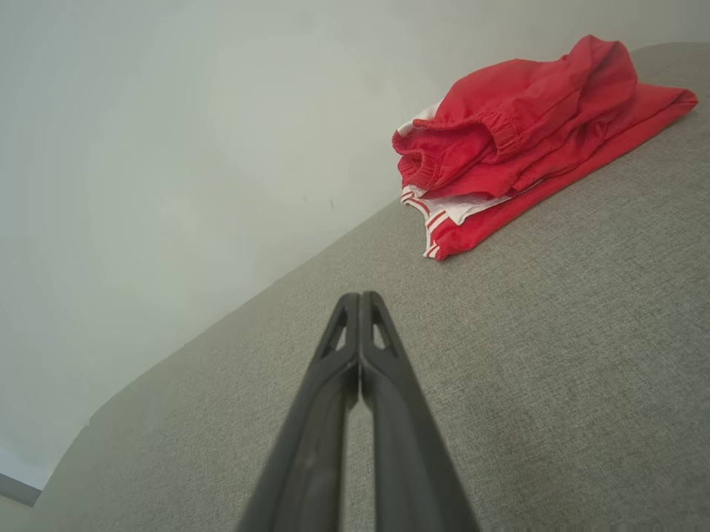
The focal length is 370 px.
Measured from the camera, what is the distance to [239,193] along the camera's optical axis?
0.57 m

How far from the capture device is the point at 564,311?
0.630 feet

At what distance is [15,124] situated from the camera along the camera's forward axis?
520mm

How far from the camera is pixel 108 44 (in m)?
0.47

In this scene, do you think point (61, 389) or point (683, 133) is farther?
point (61, 389)

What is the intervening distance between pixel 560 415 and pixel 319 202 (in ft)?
1.57

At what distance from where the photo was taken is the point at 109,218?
592 millimetres

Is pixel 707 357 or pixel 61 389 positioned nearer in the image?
pixel 707 357

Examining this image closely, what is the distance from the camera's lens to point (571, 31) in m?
0.46

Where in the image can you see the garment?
[529, 134]

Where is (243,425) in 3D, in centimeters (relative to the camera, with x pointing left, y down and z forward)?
(8.7, 12.4, 28.8)

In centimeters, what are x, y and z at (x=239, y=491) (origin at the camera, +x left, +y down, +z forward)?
(7.8, 15.2, 24.6)

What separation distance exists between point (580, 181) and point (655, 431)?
0.17 meters

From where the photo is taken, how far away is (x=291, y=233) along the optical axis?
61.2cm

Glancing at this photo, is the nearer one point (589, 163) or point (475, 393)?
point (475, 393)

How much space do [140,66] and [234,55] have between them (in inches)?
4.95

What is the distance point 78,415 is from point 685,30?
1.31 metres

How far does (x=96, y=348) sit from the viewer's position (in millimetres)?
729
